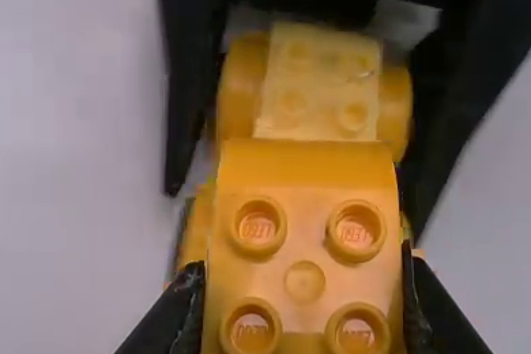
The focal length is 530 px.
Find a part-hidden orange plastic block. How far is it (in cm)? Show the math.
Position in the image: (307, 225)
Endpoints: (207, 281), (400, 281)
Span in pixels = 400 − 207 = 193 px
Real span ≈ 3.1 cm
Distance from the camera = focal length × real span ÷ span in pixels = 530 × 3.1 ÷ 193 = 8.5 cm
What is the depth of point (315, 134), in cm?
13.8
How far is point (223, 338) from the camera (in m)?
0.077
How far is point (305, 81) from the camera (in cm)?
14.5
